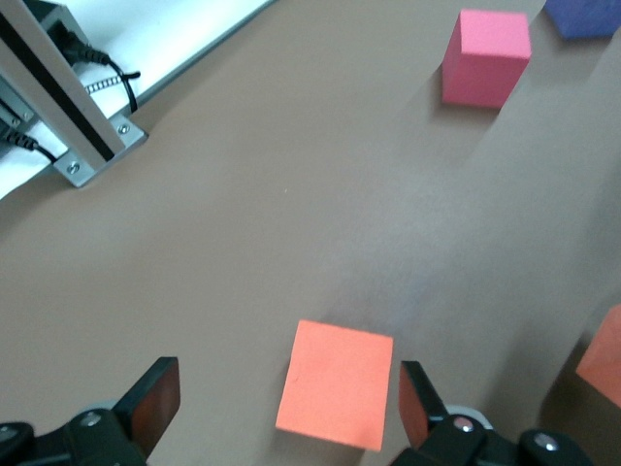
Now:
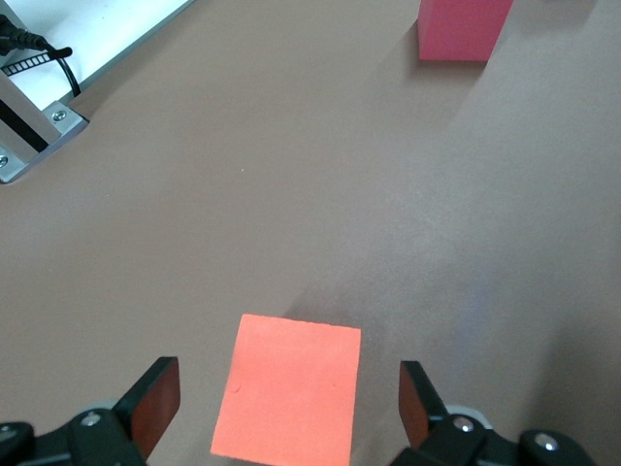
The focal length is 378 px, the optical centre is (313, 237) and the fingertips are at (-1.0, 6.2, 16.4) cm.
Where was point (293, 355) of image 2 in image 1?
[339, 356]
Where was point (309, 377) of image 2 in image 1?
[351, 374]
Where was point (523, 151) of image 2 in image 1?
[526, 192]
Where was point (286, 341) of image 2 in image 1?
[334, 344]
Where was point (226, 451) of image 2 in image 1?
[289, 427]
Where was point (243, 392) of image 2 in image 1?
[300, 382]
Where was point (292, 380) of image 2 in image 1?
[338, 375]
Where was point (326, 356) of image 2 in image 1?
[365, 359]
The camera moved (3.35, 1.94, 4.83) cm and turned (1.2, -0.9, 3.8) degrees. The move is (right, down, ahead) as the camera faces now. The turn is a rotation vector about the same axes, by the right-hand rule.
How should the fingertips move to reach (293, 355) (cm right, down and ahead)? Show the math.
Same point in image 1: (339, 356)
Lens distortion: small
Corrected for the turn = (339, 356) rotated by (-1.2, 0.9, -3.8) degrees = (353, 363)
Parallax in x = 353 - 293 = 60 px
Pixels from centre = 353 - 313 = 40 px
Depth = (focal length × move right - pixels from centre × move ahead) / parallax = (378 × 3.35 - 40 × 4.83) / 60 = (1266.3 - 193.2) / 60 = 1073.1 / 60 = 17.9 cm
Right of the camera = (x - centre x) × depth / focal length = (293 - 313) × 17.9 / 378 = -0.9 cm
Down from the camera = (y - centre y) × depth / focal length = (355 - 237) × 17.9 / 378 = 5.6 cm
From the fingertips = (right, down, depth) - fingertips = (-0.9, 5.6, 17.9) - (-1.0, 6.2, 16.4) = (0.1, -0.6, 1.5) cm
Between the fingers? no
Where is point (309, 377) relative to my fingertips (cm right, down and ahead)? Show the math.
Same point in image 1: (351, 374)
Lens distortion: small
Corrected for the turn = (351, 374) rotated by (-1.2, 0.9, -3.8) degrees = (367, 380)
Parallax in x = 367 - 309 = 58 px
Pixels from centre = 367 - 313 = 54 px
Depth = (focal length × move right - pixels from centre × move ahead) / parallax = (378 × 3.35 - 54 × 4.83) / 58 = (1266.3 - 260.82) / 58 = 1005.48 / 58 = 17.3 cm
Right of the camera = (x - centre x) × depth / focal length = (309 - 313) × 17.3 / 378 = -0.2 cm
Down from the camera = (y - centre y) × depth / focal length = (377 - 237) × 17.3 / 378 = 6.4 cm
From the fingertips = (right, down, depth) - fingertips = (-0.2, 6.4, 17.3) - (-1.0, 6.2, 16.4) = (0.8, 0.2, 0.9) cm
Between the fingers? maybe
